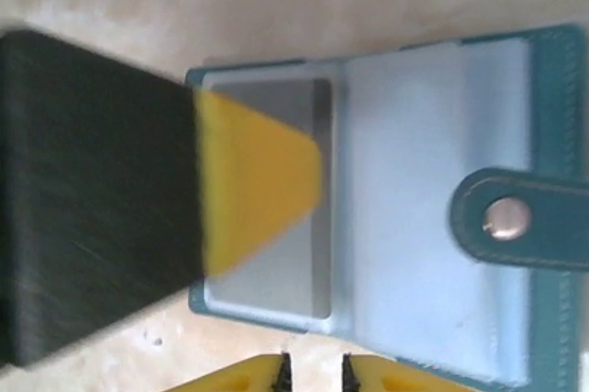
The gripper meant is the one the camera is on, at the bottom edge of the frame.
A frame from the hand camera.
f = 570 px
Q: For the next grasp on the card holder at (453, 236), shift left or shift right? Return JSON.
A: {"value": "right"}
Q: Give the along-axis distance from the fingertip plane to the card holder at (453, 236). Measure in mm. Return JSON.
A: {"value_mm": 39}
